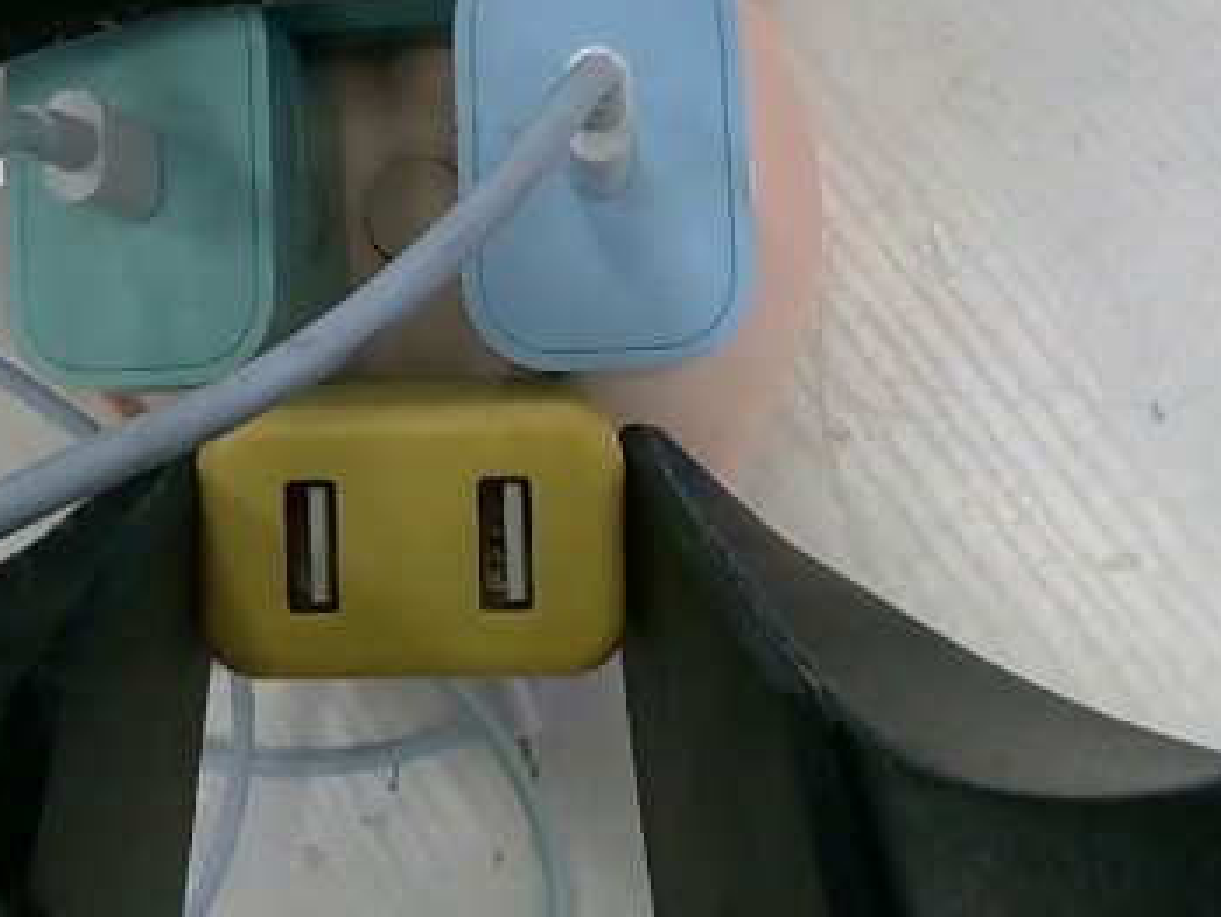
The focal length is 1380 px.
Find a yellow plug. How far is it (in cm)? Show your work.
Pixel: (390, 526)
Endpoints: (204, 532), (620, 532)
Size in pixels = 620 - 204 = 416 px
True size: about 3.9 cm
Distance from the camera = focal length * true size / size in pixels = 1380 * 3.9 / 416 = 12.9 cm
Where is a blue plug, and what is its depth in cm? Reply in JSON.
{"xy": [624, 264], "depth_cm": 12.9}
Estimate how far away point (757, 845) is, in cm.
8.1
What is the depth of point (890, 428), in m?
0.197
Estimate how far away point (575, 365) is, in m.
0.130
